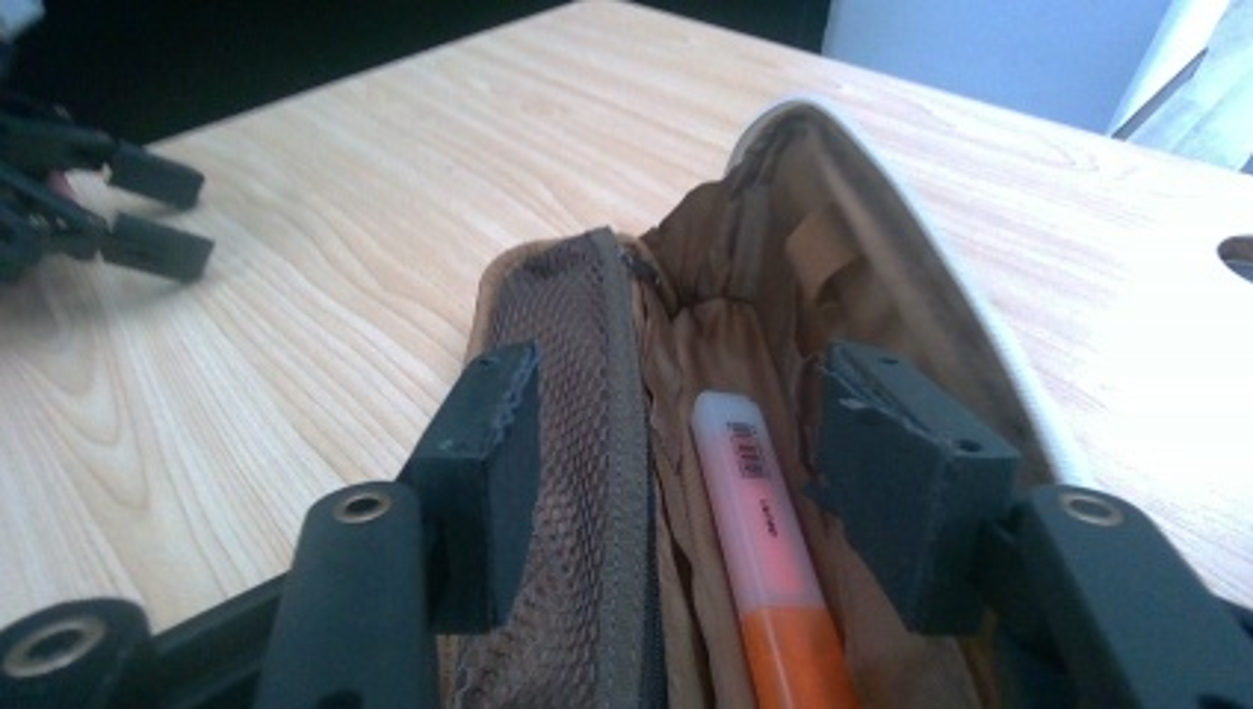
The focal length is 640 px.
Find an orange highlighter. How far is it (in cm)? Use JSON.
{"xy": [769, 577], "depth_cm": 18.1}
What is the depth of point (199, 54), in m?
0.486
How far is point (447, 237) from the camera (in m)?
0.334
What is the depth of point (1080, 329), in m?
0.270
